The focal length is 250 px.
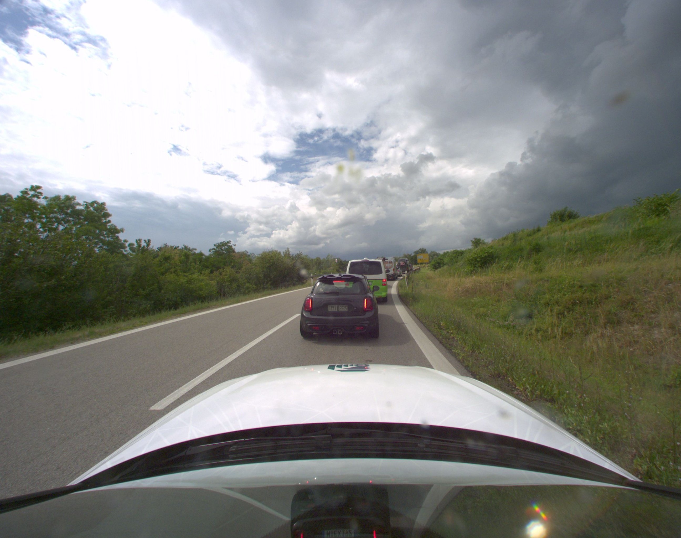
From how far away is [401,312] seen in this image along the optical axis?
874cm

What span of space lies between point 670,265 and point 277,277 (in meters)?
30.2

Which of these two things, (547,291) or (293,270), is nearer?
(547,291)

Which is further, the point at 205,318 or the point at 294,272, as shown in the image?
the point at 294,272

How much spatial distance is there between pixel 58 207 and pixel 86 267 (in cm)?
920

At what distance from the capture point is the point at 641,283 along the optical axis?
20.3 ft

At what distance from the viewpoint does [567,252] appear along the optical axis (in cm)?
1556

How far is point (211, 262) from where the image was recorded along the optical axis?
61.5 meters

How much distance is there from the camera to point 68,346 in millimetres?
5422

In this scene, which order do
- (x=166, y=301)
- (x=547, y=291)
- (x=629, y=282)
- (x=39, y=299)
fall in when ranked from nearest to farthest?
1. (x=629, y=282)
2. (x=547, y=291)
3. (x=39, y=299)
4. (x=166, y=301)

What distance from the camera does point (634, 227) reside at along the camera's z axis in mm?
13269

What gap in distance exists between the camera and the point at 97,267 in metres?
10.7

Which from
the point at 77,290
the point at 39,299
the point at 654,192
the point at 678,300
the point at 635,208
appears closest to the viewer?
the point at 678,300

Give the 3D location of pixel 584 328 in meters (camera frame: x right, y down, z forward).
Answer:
(5.73, 1.43, 6.10)

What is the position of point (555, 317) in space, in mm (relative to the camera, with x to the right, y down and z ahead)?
(5937, 1393, 7183)

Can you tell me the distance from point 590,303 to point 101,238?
24506 millimetres

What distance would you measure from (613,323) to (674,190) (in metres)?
18.4

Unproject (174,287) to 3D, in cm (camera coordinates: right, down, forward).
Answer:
(-1031, 117, 1538)

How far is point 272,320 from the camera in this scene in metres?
7.70

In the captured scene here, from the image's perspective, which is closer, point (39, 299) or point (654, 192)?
point (39, 299)

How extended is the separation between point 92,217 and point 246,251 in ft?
206

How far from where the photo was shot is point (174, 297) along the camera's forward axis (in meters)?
15.1

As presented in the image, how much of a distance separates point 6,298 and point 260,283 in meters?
19.9
